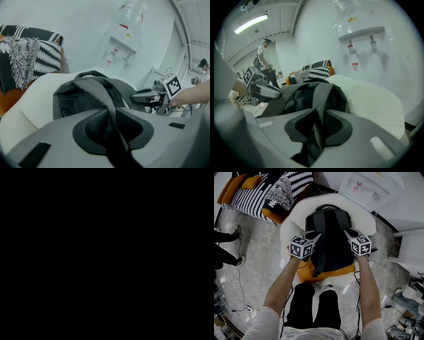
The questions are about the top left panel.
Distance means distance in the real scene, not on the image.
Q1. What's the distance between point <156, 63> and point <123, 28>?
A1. ~41.2 in.

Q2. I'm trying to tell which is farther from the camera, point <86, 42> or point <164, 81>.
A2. Point <86, 42>.

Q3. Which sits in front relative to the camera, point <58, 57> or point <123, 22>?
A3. Point <123, 22>.

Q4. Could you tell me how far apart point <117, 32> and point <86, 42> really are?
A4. ~15.5 in.

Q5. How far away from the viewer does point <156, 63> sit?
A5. ~35.1 in.

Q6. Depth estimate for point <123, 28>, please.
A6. ~11.6 in.

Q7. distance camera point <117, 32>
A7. ~12.1 in.

